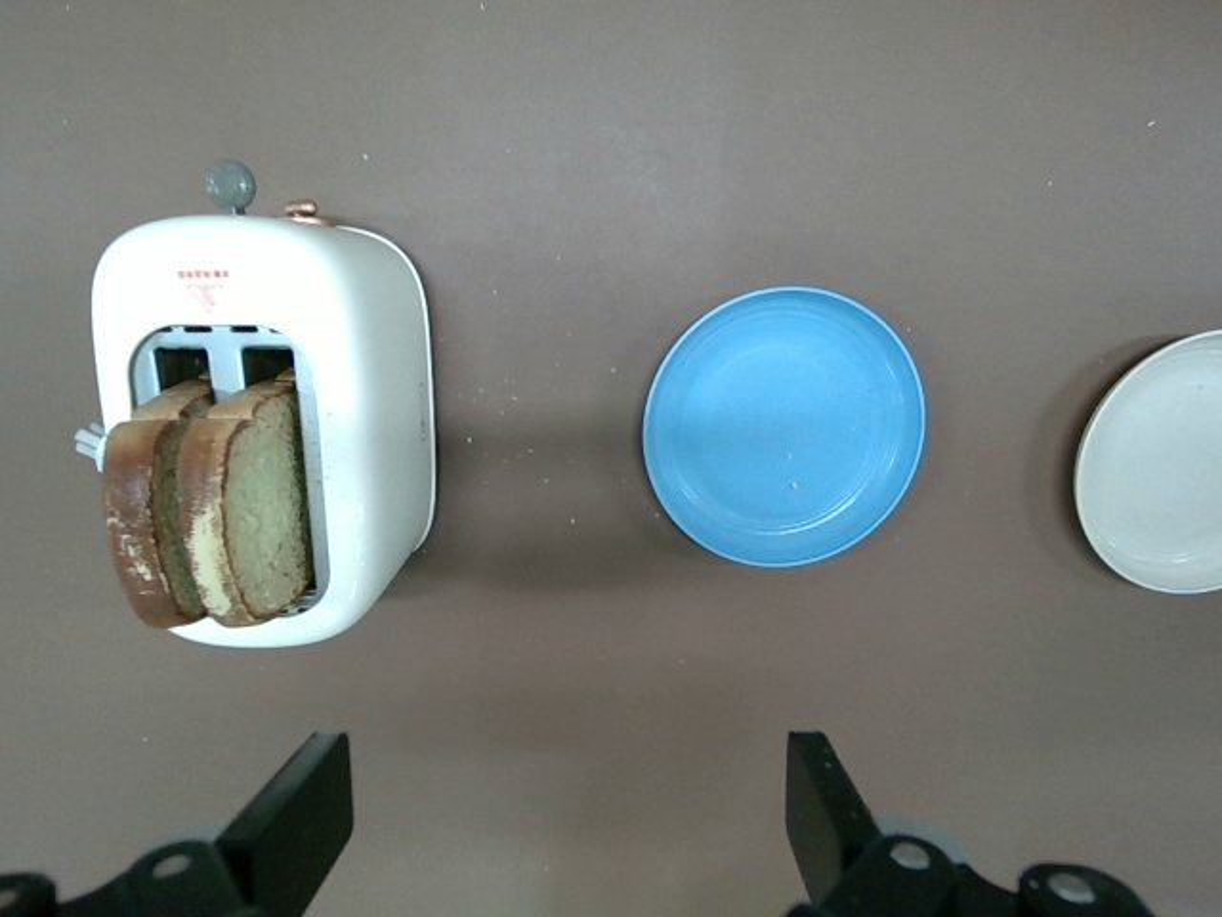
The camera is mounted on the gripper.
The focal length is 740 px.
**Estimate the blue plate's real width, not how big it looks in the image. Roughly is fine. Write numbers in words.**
twenty centimetres

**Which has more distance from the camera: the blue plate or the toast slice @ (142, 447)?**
the blue plate

